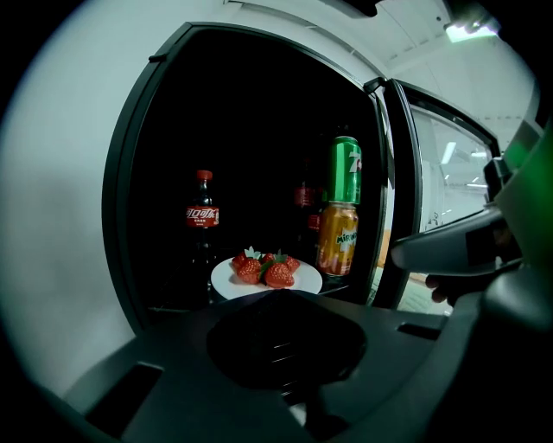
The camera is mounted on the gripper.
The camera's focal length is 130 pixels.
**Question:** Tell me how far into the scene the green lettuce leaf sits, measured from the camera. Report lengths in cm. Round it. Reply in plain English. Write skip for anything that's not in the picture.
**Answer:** skip

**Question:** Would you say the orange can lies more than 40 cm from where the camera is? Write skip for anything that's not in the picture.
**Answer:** No.

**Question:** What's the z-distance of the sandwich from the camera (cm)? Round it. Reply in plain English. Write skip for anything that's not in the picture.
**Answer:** skip

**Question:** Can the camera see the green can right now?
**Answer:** Yes.

